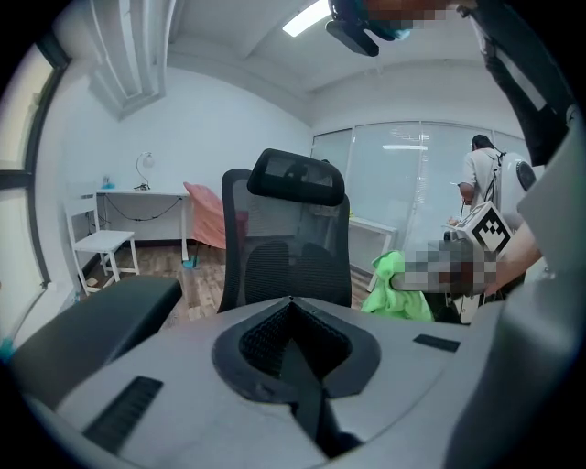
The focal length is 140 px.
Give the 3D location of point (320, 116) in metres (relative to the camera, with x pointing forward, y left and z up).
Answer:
(2.470, -0.626, 2.501)

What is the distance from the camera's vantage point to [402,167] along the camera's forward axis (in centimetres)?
156.4

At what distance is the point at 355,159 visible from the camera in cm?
207.2

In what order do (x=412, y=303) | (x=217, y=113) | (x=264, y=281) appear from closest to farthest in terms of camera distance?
(x=412, y=303), (x=264, y=281), (x=217, y=113)

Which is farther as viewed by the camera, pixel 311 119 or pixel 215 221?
pixel 311 119

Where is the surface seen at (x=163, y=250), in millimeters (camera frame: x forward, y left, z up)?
(1479, 1738, -259)

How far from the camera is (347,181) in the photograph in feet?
7.302

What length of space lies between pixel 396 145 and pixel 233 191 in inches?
94.56

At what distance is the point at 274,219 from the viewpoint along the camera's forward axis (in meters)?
0.460

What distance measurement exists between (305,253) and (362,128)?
2.635 metres

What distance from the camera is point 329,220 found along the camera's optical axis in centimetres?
52.7

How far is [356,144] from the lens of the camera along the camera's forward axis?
202.8 cm

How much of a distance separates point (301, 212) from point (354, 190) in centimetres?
202.2

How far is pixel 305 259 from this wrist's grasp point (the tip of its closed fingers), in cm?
35.5

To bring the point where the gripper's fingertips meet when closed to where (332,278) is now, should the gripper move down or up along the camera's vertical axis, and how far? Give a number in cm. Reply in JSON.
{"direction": "down", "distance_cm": 11.5}

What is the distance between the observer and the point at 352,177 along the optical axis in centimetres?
215.5

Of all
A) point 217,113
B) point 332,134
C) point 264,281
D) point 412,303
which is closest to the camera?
point 412,303

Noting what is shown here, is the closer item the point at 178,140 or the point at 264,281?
the point at 264,281

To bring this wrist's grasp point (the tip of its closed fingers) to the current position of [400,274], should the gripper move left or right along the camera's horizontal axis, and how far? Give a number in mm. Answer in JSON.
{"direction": "right", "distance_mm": 147}

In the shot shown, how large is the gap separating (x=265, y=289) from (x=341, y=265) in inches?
11.36

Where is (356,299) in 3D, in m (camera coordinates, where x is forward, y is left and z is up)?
(1.310, -0.698, -0.733)

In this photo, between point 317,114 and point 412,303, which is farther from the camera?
point 317,114

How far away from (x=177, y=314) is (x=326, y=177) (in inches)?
49.45

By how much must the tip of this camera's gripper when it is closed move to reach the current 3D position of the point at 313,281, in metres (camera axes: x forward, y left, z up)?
(0.343, -0.068, -0.118)

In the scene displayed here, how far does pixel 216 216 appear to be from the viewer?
122.0 cm

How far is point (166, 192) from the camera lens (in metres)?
1.049

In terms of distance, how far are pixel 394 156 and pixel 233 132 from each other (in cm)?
240.5
